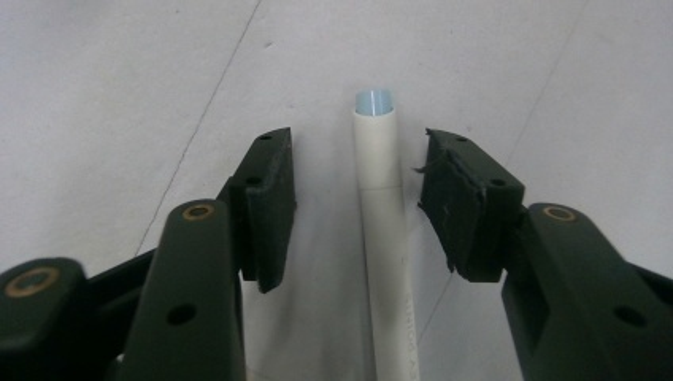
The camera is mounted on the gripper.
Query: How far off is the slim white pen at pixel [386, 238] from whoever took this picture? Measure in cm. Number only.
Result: 10
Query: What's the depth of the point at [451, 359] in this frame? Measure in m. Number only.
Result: 0.11
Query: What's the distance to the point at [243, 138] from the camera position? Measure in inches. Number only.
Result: 4
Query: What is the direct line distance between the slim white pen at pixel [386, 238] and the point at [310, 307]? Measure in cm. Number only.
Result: 3
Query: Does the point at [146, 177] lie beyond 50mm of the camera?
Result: Yep.
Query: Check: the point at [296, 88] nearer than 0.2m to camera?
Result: Yep.
